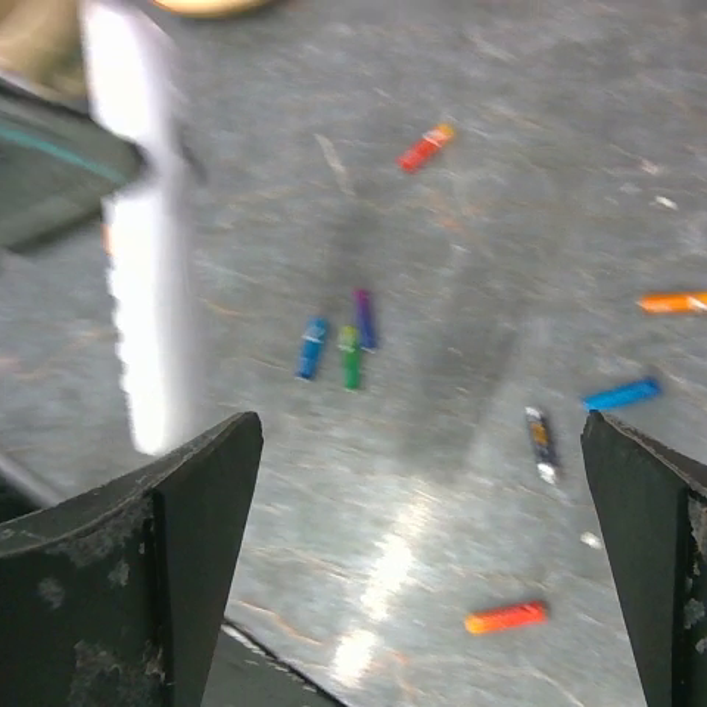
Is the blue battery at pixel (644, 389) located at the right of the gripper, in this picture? yes
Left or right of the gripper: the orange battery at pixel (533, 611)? right
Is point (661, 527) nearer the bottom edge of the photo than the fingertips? yes
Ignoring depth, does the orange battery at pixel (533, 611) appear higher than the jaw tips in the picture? no
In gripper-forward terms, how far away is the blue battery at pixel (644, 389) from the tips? 4.1 inches
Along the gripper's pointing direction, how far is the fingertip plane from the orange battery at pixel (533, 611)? 0.3 inches
